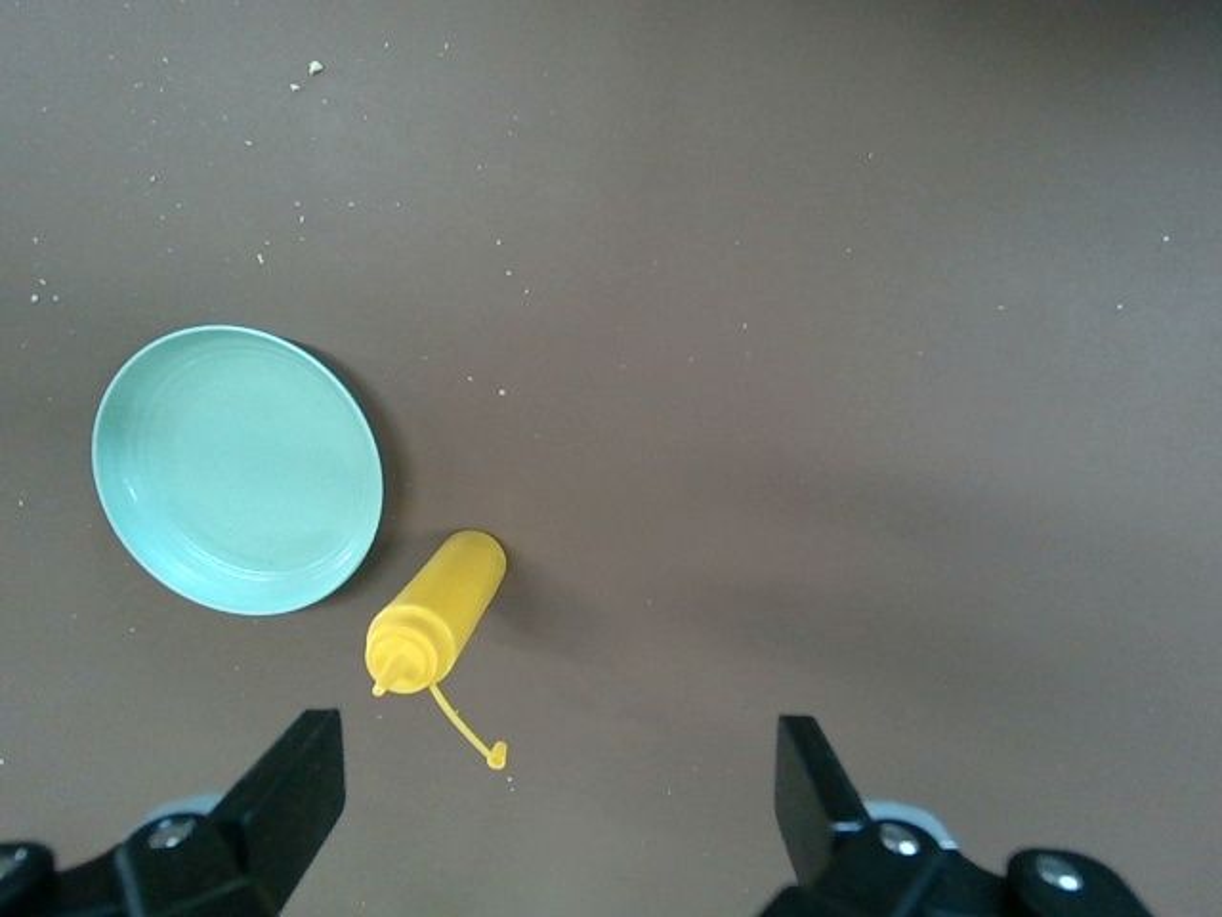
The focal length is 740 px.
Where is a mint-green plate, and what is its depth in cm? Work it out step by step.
Position in the image: (235, 453)
Edges: (129, 361), (346, 579)
Size in the image = √((346 − 129)² + (579 − 361)²) = 308 px
Physical size ≈ 19.7 cm
Distance = focal length × physical size / size in the image = 740 × 19.7 / 308 = 47.3 cm
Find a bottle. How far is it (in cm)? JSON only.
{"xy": [417, 635], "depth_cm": 37.5}
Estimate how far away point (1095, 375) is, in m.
0.463
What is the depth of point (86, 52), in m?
0.455
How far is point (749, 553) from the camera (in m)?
0.502
